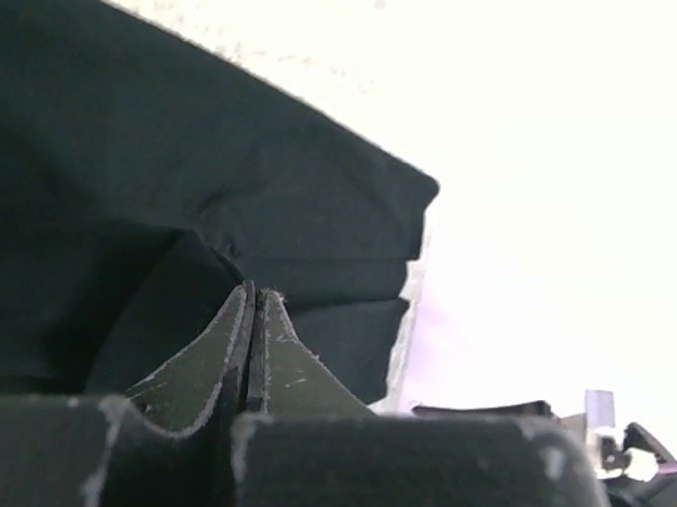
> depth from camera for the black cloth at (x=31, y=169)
21.4cm.
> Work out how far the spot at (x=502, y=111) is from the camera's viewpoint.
Close to 80.5cm.
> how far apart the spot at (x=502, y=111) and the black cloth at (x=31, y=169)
About 70.0cm.
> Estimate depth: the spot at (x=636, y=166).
Around 74.9cm.
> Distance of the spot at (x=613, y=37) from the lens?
Around 74.2cm.
